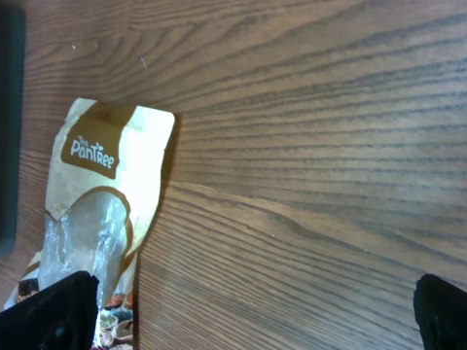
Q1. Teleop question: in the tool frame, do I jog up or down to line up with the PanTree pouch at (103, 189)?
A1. down

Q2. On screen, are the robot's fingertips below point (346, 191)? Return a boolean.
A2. true

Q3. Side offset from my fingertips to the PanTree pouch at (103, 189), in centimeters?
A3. left 13.6 cm

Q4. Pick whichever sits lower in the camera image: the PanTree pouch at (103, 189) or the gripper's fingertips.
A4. the gripper's fingertips

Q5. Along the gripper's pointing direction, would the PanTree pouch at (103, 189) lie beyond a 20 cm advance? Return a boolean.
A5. false

